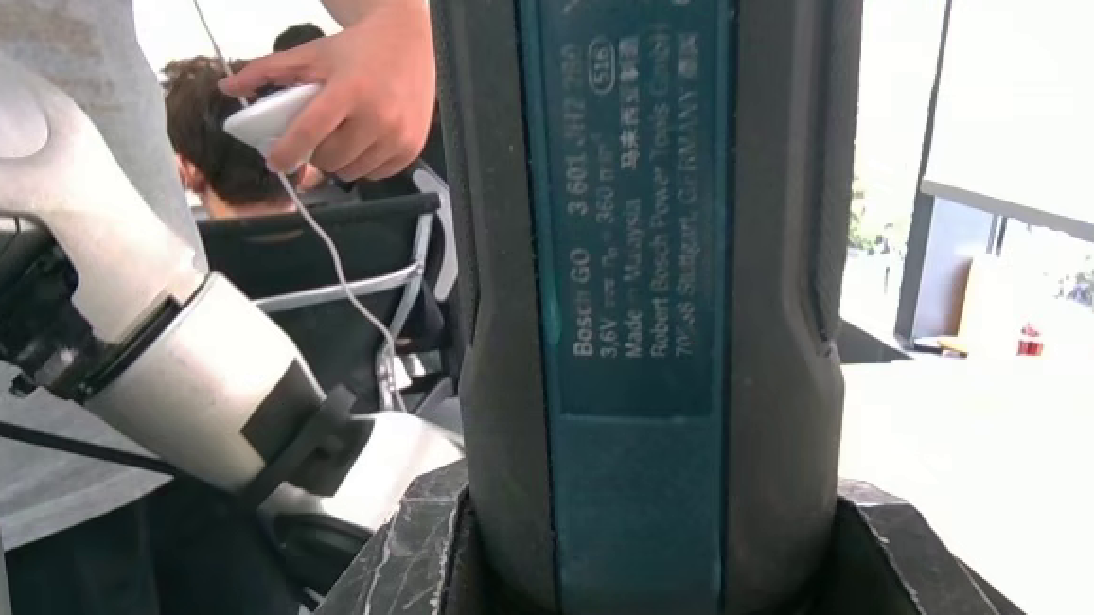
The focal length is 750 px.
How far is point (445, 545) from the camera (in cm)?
7.2
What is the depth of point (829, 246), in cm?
6.3
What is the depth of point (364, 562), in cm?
7.1
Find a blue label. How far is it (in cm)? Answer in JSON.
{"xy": [623, 27], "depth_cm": 5.6}
